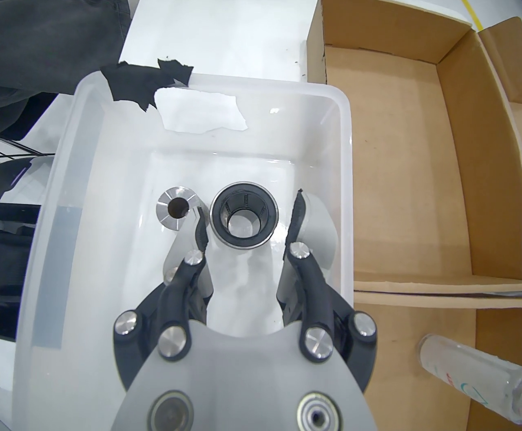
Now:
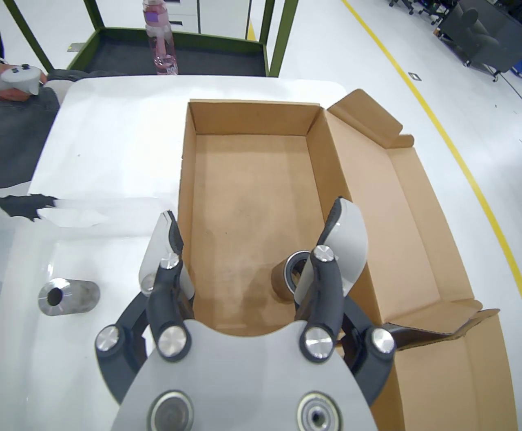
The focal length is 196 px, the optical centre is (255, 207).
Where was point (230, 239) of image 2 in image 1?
[356, 172]
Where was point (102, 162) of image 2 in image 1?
[198, 65]
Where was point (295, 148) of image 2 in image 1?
[426, 77]
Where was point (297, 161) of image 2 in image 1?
[428, 92]
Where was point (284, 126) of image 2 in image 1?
[418, 47]
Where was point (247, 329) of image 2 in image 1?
[376, 274]
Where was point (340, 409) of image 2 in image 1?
on the gripper
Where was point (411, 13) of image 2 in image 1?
out of view
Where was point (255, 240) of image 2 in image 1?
[384, 177]
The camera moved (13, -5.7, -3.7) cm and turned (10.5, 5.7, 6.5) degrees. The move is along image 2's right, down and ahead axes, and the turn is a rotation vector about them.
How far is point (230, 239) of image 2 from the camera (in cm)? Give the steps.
In image 1: (356, 172)
Lens distortion: small
Without the rotation = (356, 172) rotated by (-10.5, -5.7, -6.5) degrees = (328, 200)
Disparity in x = 328 - 230 = 98 px
Pixels from centre = 328 - 255 = 73 px
Depth = (focal length · move right - pixels from centre · move ahead) / disparity = (196 · 13 - 73 · (-3.7)) / 98 = (2548 - (-270.1)) / 98 = 2818.1 / 98 = 28.8 cm
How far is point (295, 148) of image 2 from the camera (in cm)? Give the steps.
In image 1: (426, 77)
Lens distortion: too large to triangulate
Depth ≈ 35.6 cm
